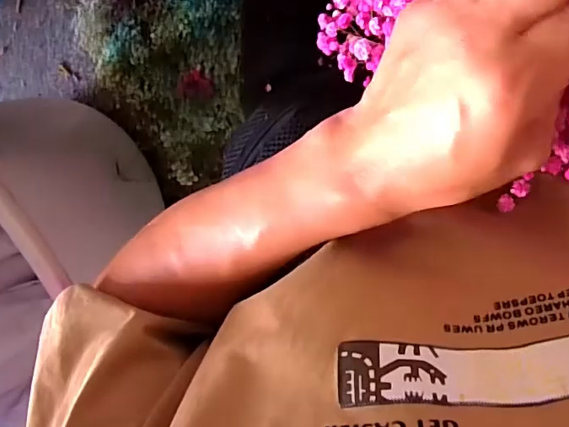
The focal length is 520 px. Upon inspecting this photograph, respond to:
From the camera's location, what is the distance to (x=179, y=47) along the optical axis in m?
0.987

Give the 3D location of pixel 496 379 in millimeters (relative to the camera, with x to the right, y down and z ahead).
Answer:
(78, 67, 183)

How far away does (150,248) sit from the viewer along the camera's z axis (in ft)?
1.009

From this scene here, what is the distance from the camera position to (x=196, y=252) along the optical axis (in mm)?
289

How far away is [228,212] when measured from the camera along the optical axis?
0.277 m

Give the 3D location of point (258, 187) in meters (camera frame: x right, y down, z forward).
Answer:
(-0.014, -0.013, 0.266)

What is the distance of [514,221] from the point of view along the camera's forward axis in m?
0.250

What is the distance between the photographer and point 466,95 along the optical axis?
0.175 m

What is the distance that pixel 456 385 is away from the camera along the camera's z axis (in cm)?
18.5

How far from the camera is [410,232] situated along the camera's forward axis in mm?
258

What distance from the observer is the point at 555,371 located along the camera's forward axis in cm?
17.7
